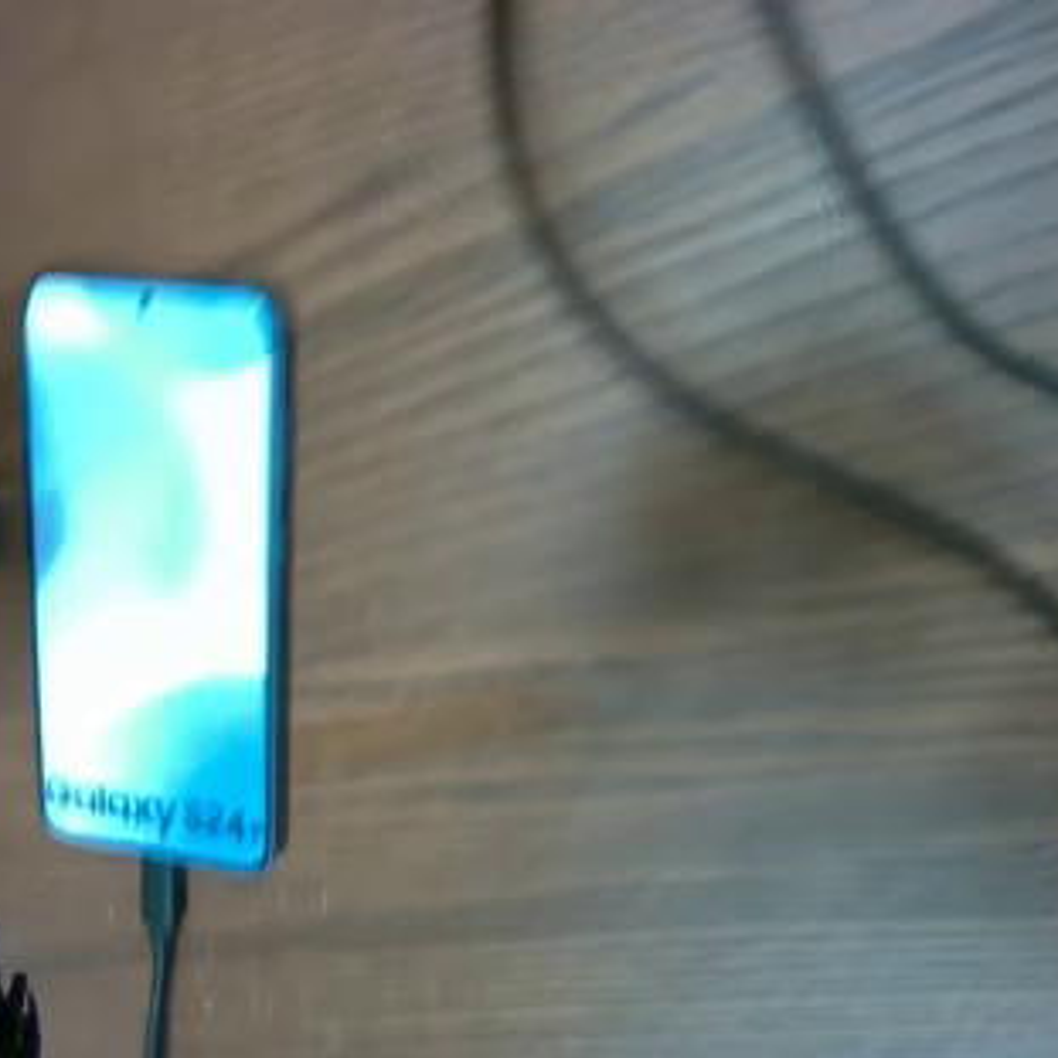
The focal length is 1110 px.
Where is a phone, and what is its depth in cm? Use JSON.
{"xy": [158, 355], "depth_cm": 28.1}
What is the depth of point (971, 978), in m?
0.277
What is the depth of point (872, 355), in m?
0.253
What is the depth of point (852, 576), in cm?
26.4
